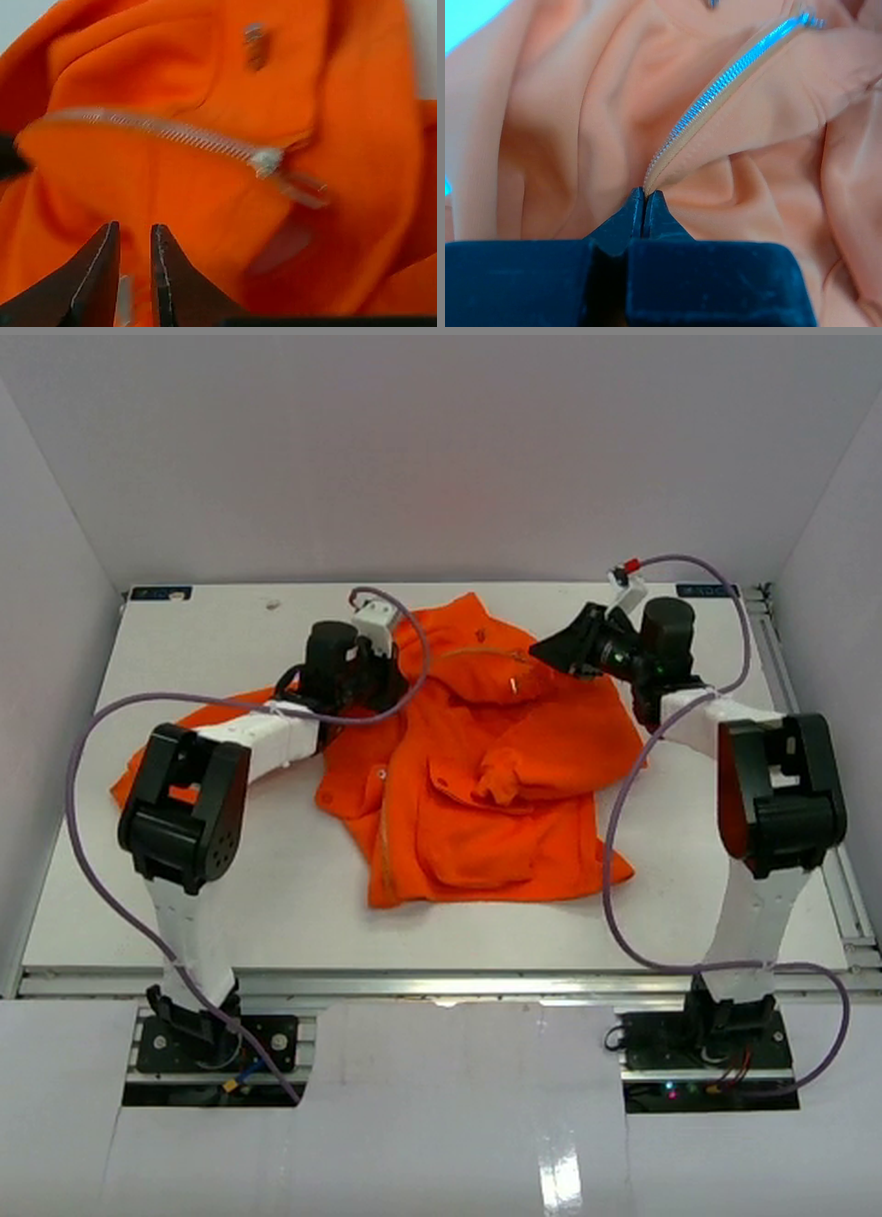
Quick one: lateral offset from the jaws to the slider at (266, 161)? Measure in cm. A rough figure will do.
right: 5 cm

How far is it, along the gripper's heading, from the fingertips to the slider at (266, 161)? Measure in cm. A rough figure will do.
about 5 cm

